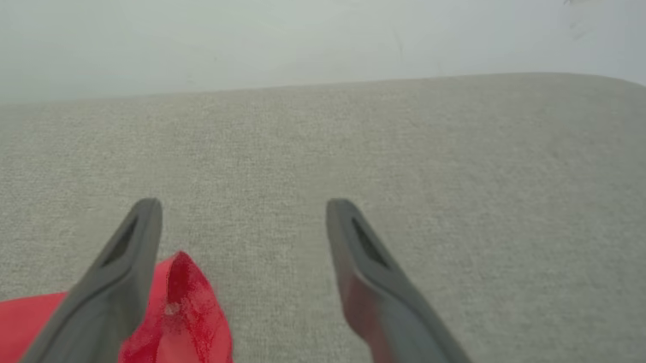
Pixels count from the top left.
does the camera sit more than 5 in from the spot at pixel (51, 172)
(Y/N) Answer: Y
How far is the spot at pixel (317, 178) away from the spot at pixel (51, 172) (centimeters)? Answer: 19.2 cm
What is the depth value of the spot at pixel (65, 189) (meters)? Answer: 0.260 m
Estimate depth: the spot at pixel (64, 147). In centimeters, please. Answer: 30.4 cm
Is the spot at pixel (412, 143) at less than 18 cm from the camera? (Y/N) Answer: N
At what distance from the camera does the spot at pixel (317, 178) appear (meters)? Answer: 0.276 m
